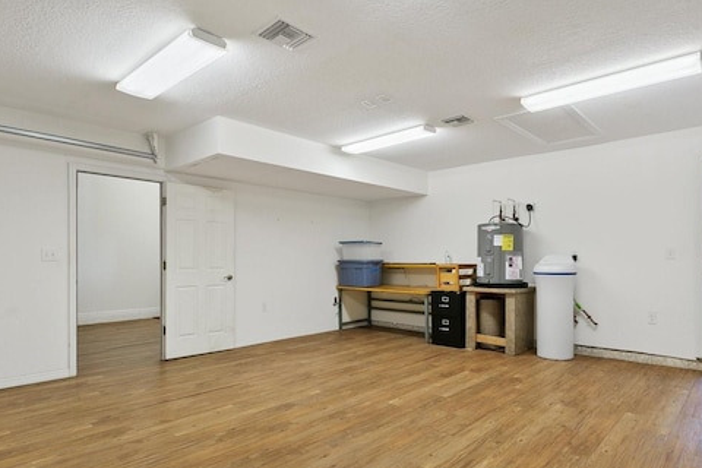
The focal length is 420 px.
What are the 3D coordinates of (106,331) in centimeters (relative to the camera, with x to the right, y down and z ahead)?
(-396, 162, 711)

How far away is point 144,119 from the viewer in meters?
4.37

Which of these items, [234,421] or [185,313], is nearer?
[234,421]

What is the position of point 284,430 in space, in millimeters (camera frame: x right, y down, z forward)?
(-437, 1324, 2746)

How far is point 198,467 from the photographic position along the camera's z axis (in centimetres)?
231

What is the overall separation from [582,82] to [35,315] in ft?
17.3

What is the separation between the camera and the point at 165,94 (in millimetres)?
3690

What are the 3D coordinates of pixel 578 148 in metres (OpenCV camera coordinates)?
(2.77, -1.03, 4.88)

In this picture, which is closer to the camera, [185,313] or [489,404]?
[489,404]

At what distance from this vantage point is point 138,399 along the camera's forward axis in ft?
11.6

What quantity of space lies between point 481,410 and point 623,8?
270cm

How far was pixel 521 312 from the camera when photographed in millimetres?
4786

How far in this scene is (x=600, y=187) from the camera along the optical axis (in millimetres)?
4715

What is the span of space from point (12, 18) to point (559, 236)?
17.3 ft

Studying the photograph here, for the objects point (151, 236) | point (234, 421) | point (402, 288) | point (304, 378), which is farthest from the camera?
point (151, 236)

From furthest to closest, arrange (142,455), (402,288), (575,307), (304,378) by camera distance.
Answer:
(402,288) > (575,307) > (304,378) > (142,455)

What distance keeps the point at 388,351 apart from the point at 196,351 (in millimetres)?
2333

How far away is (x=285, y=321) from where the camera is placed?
610 centimetres

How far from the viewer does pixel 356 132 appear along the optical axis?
4597 millimetres

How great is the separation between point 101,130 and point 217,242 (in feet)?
5.48

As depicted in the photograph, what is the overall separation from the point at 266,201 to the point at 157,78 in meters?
2.88

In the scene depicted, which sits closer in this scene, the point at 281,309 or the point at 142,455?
the point at 142,455

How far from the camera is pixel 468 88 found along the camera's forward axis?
3360mm
